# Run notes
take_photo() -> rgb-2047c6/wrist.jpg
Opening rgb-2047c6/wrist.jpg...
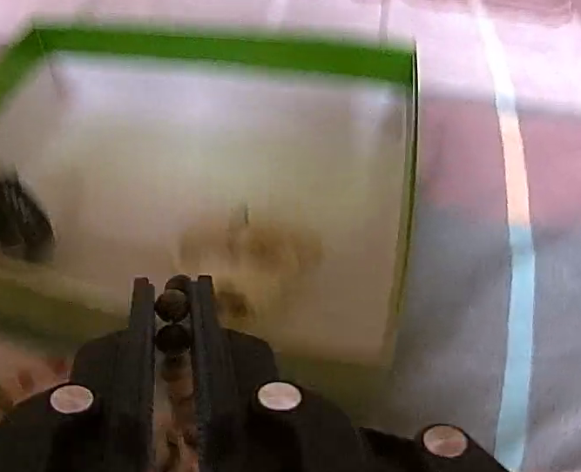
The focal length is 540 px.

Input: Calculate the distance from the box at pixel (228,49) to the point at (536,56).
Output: 0.285 m.
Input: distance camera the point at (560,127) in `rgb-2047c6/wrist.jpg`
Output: 0.372 m.
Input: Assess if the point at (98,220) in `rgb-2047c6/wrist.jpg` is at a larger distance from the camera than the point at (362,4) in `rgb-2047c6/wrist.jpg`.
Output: No.
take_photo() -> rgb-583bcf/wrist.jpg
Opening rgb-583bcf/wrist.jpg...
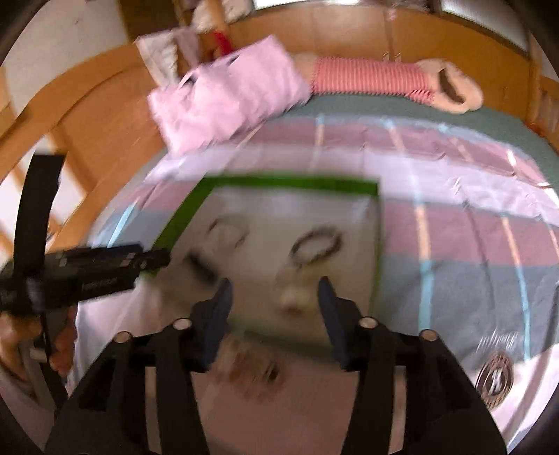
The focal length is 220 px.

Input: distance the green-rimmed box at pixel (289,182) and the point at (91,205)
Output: 0.574 m.
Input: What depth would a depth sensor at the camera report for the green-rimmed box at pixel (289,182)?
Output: 0.310 m.
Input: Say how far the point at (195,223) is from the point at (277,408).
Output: 0.300 m.
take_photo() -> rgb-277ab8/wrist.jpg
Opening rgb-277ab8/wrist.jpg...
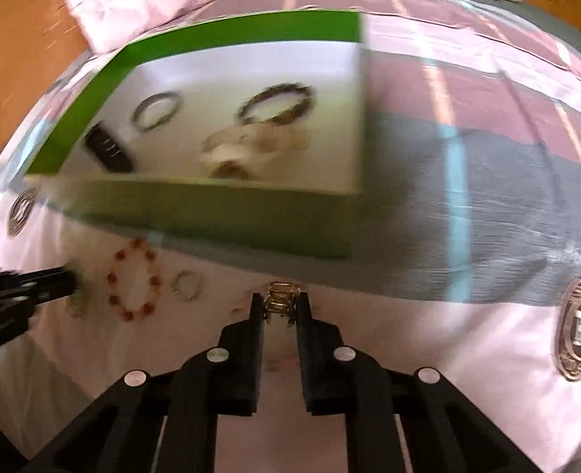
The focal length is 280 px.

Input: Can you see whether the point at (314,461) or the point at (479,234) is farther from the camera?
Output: The point at (479,234).
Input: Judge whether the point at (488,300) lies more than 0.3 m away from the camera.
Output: No.
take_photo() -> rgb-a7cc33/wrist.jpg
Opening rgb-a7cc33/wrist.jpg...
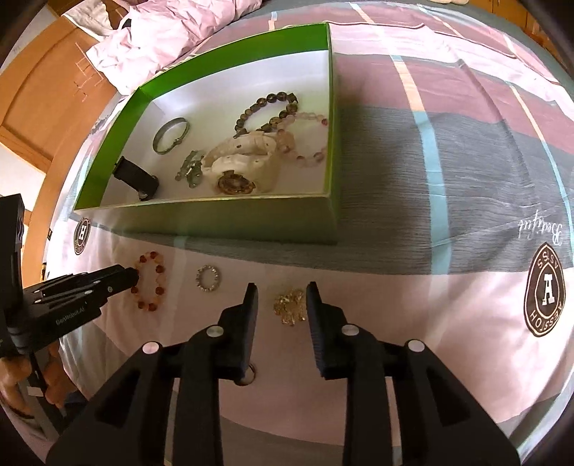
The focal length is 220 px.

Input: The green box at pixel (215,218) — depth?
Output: 0.127 m.
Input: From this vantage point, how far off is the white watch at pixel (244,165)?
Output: 0.148 m.
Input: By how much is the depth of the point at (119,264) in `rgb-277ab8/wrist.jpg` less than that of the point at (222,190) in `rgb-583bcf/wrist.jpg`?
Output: 0.180 m.
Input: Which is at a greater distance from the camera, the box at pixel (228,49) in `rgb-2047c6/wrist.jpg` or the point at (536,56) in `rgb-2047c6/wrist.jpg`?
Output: The point at (536,56) in `rgb-2047c6/wrist.jpg`.
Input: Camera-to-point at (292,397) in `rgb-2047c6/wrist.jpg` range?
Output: 0.084 m.
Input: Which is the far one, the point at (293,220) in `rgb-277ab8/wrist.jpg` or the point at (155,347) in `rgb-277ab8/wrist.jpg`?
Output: The point at (155,347) in `rgb-277ab8/wrist.jpg`.
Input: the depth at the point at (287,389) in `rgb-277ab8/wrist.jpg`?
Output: 0.140 m.
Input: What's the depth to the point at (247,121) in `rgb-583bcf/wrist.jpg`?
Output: 0.611 m.
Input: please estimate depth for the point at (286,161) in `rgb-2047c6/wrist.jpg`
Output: 0.352 m.
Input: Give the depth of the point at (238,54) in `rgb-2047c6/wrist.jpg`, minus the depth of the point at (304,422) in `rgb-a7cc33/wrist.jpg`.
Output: 0.225 m.
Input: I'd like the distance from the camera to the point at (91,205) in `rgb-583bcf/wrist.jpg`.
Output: 0.450 m.
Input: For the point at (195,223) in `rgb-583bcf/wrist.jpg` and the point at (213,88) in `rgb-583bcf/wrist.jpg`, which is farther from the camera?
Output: The point at (213,88) in `rgb-583bcf/wrist.jpg`.
